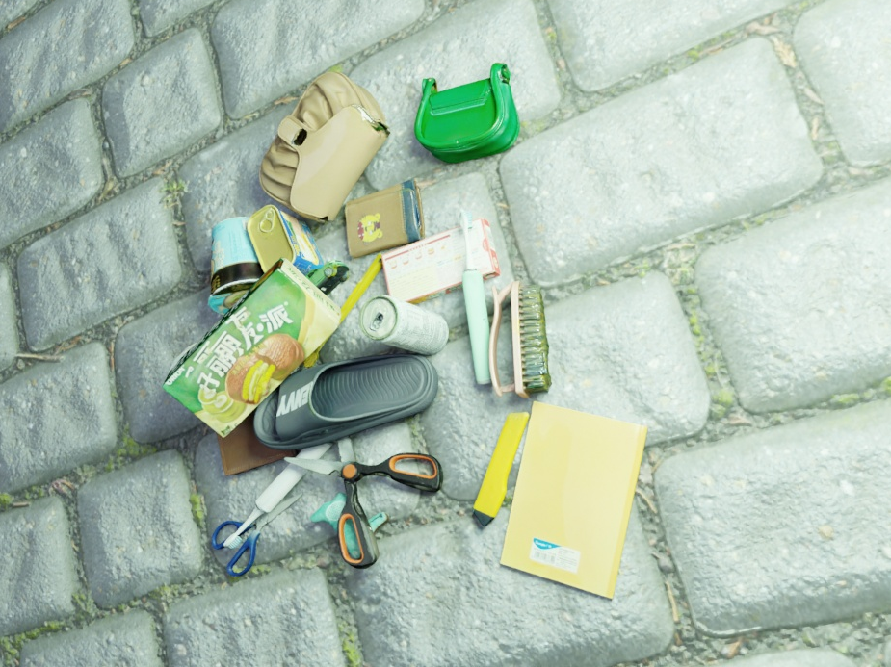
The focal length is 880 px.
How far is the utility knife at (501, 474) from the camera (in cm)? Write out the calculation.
Edges: (522, 412), (479, 527)
Actual size across the line of sight ~ 15.5 cm
Apparent size = sqrt((522 - 479)**2 + (527 - 412)**2) = 123 px
Depth = focal length * actual size / apparent size = 880 * 15.5 / 123 = 110.9 cm
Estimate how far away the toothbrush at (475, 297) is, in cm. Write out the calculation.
Edges: (464, 211), (487, 384)
Actual size across the line of sight ~ 22.3 cm
Apparent size = sqrt((487 - 464)**2 + (384 - 211)**2) = 175 px
Depth = focal length * actual size / apparent size = 880 * 22.3 / 175 = 112.1 cm
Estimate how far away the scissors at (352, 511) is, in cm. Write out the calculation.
Edges: (312, 459), (369, 566)
Actual size across the line of sight ~ 16.2 cm
Apparent size = sqrt((369 - 312)**2 + (566 - 459)**2) = 121 px
Depth = focal length * actual size / apparent size = 880 * 16.2 / 121 = 117.8 cm
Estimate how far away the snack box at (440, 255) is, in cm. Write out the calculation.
Edges: (385, 281), (494, 245)
Actual size across the line of sight ~ 15.3 cm
Apparent size = sqrt((494 - 385)**2 + (281 - 245)**2) = 115 px
Depth = focal length * actual size / apparent size = 880 * 15.3 / 115 = 117.1 cm
